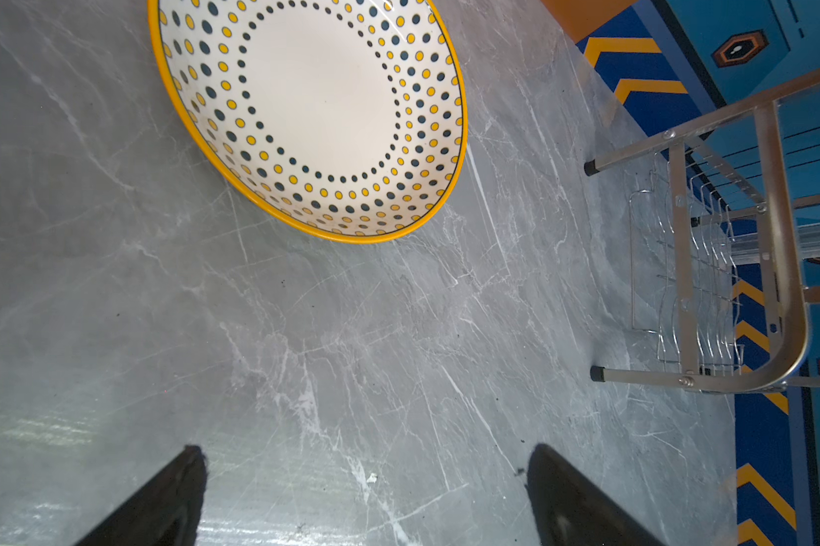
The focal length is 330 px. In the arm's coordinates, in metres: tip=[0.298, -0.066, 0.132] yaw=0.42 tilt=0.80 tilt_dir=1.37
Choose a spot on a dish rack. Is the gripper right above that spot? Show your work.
Dish rack: pixel (682, 220)
Spot straight below the gripper: (267, 395)
Error right in the image: about 0.371 m
Error up in the image: about 0.132 m
Image right, in the arm's axes = (cos(yaw), sin(yaw)) = (cos(0.42), sin(0.42)) = (0.913, 0.408)
Image up, in the arm's axes = (-sin(yaw), cos(yaw)) = (-0.408, 0.913)
Move = error right * image right + error up * image up = 0.371 * (0.913, 0.408) + 0.132 * (-0.408, 0.913) = (0.285, 0.272) m
New position = tip + move = (0.298, -0.066) + (0.285, 0.272) = (0.583, 0.206) m
Distance to move = sqrt(0.285^2 + 0.272^2) = 0.394 m
Lined up (within 0.02 m)? 0.394 >= 0.02, so no
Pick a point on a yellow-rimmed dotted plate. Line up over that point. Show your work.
Yellow-rimmed dotted plate: pixel (313, 80)
Spot straight below the gripper: (267, 395)
Error right in the image: about 0.018 m
Error up in the image: about 0.188 m
Image right, in the arm's axes = (cos(yaw), sin(yaw)) = (cos(0.42), sin(0.42)) = (0.913, 0.408)
Image up, in the arm's axes = (-sin(yaw), cos(yaw)) = (-0.408, 0.913)
Move = error right * image right + error up * image up = 0.018 * (0.913, 0.408) + 0.188 * (-0.408, 0.913) = (-0.060, 0.179) m
New position = tip + move = (0.298, -0.066) + (-0.060, 0.179) = (0.238, 0.113) m
Distance to move = sqrt((-0.060)^2 + 0.179^2) = 0.189 m
Lined up before the move (within 0.02 m)? 0.189 >= 0.02, so no
